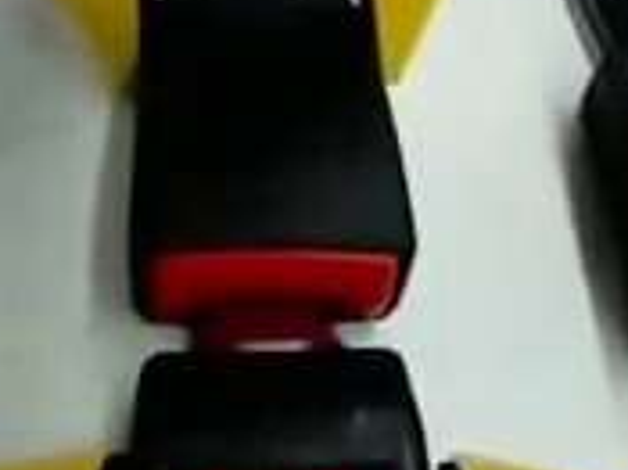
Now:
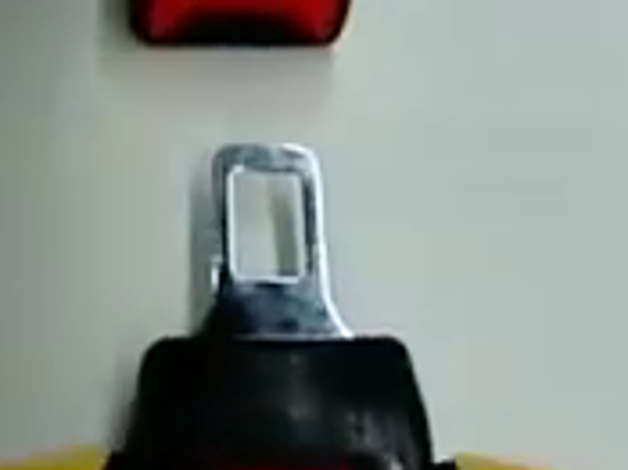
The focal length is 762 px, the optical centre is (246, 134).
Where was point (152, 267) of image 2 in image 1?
out of view
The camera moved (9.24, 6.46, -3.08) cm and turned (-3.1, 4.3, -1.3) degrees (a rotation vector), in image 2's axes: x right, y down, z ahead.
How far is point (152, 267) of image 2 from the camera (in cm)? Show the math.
Same point in image 1: out of view, so can't triangulate
Depth ≈ 15.0 cm
